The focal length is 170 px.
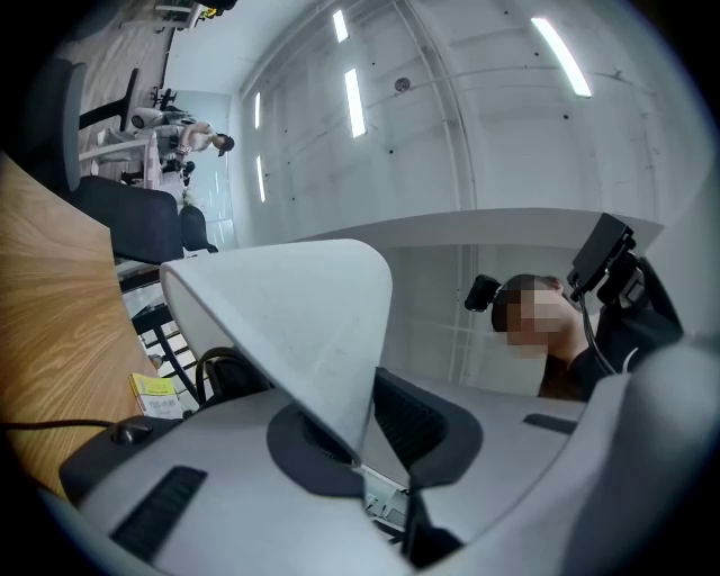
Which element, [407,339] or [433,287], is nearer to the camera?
[433,287]

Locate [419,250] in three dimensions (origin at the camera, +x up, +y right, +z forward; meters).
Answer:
(0.568, 0.877, 2.486)

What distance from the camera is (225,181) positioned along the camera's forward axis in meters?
3.436

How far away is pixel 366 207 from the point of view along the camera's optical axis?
2.970 metres

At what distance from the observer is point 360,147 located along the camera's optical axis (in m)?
2.612

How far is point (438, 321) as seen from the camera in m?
2.576

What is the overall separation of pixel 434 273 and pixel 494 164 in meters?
1.658

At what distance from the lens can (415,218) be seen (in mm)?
1116

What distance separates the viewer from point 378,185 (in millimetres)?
2679

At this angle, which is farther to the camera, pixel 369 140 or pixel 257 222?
pixel 257 222

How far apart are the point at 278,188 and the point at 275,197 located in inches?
10.82

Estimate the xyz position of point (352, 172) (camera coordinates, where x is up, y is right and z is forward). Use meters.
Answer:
(2.203, -0.166, 2.898)

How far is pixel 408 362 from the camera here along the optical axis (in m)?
3.247

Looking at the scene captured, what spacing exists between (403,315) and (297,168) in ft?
14.313

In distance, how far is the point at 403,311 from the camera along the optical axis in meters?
2.978

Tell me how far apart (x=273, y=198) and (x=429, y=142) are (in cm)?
421.3

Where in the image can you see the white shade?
(294, 315)

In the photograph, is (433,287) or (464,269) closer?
(464,269)
